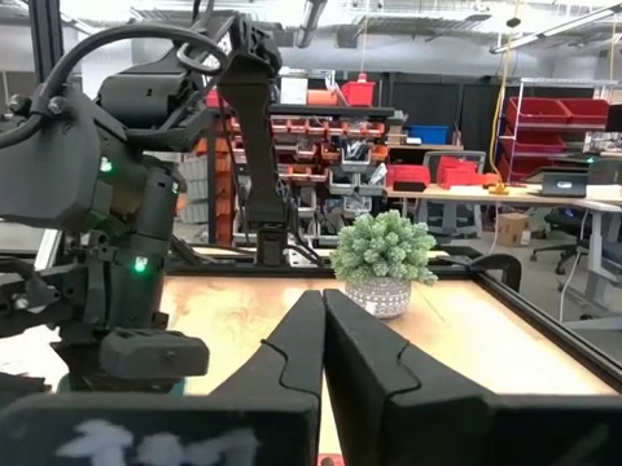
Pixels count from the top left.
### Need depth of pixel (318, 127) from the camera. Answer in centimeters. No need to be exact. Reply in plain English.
214 cm from the camera.

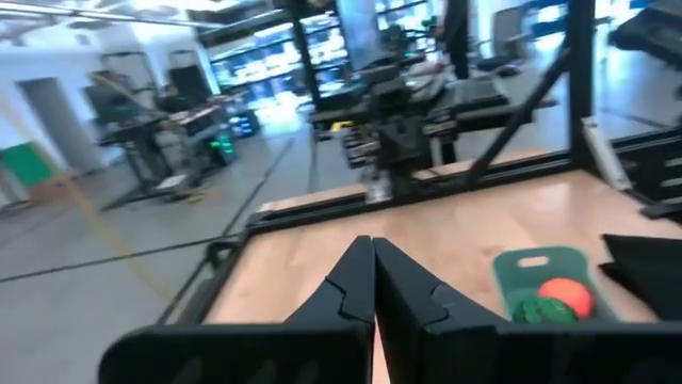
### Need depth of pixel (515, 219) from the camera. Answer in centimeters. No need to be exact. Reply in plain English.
59 cm from the camera.

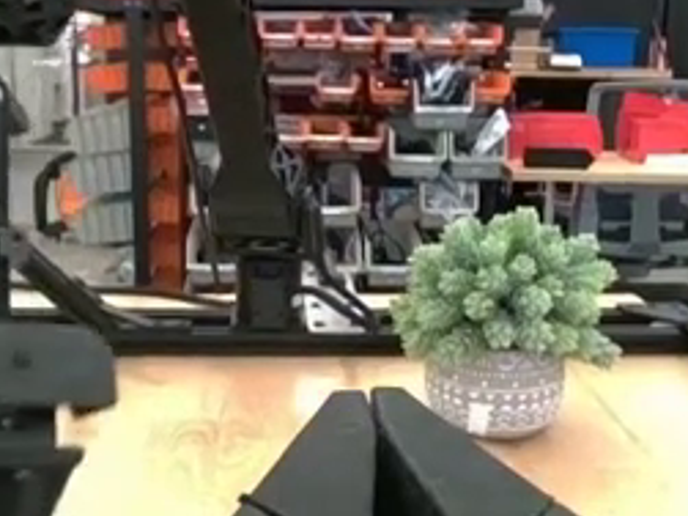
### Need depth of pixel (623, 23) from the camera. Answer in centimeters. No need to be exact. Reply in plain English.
389 cm from the camera.

